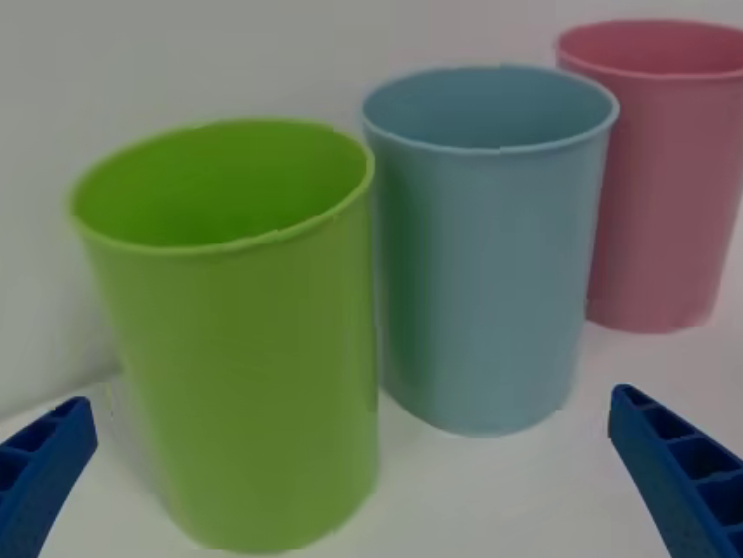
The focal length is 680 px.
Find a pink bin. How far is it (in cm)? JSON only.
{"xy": [683, 139], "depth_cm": 48.4}
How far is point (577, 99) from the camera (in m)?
0.468
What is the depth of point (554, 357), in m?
0.472
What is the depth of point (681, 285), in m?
0.552
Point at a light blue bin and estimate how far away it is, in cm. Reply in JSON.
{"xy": [486, 212], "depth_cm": 39.7}
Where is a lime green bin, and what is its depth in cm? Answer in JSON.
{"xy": [238, 298], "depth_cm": 32.0}
